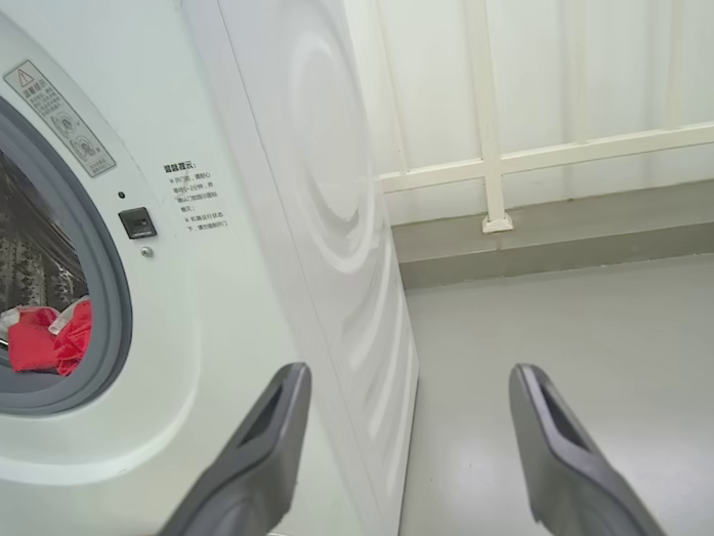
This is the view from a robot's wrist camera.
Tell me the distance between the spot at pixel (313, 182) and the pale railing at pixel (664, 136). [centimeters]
103.1 centimeters
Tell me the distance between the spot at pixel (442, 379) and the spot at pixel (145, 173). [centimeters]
67.1 centimeters
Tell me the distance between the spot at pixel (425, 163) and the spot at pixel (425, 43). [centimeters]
26.9 centimeters
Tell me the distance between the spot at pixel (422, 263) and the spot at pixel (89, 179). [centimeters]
93.5 centimeters
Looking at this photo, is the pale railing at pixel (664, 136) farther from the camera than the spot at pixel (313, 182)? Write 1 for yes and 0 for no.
1
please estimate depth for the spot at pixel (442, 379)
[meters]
0.897 meters
